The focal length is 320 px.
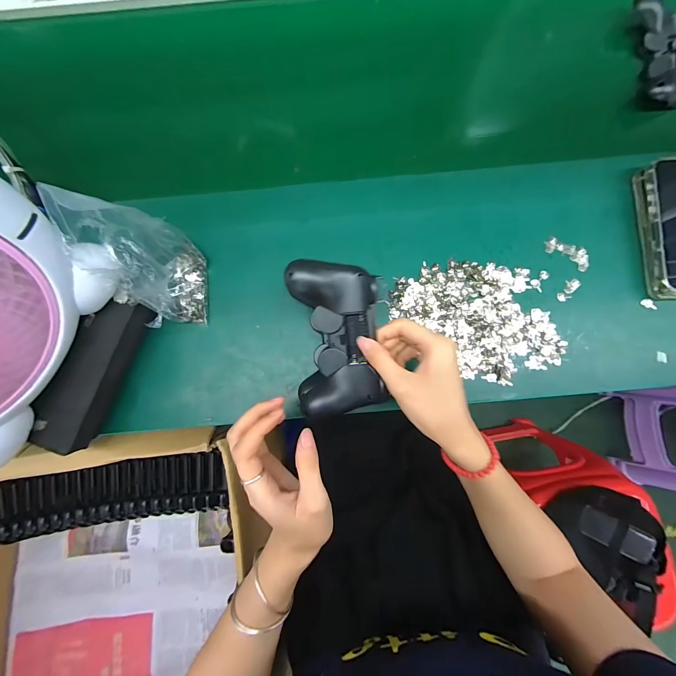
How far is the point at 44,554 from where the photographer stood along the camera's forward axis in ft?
1.951

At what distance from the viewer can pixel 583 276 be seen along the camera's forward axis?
1.295ft

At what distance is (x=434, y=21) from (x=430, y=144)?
0.233 meters

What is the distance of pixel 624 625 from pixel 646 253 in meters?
0.391

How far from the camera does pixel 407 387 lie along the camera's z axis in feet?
0.916

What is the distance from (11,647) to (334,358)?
0.820 metres

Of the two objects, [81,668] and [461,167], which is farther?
[461,167]

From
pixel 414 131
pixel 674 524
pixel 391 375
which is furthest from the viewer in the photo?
pixel 674 524

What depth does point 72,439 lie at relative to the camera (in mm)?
321

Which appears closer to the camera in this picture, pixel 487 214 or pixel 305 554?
pixel 305 554

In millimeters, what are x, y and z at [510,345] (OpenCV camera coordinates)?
(204, 9, 381)

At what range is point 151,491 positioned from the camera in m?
0.537

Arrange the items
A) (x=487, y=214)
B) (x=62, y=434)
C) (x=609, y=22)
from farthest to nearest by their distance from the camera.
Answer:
(x=609, y=22), (x=487, y=214), (x=62, y=434)

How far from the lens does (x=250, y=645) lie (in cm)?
31.5

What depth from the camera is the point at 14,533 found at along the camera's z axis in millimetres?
518

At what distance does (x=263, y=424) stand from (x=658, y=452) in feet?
3.963

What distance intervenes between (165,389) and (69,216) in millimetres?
199

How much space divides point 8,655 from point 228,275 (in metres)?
0.787

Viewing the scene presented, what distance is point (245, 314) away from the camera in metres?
0.395

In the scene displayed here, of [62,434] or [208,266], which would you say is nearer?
[62,434]

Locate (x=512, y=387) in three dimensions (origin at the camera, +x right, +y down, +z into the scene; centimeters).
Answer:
(20.4, 5.7, 37.4)

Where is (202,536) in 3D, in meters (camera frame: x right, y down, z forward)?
(-0.253, 0.370, 0.598)

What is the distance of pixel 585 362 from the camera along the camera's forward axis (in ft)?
1.247
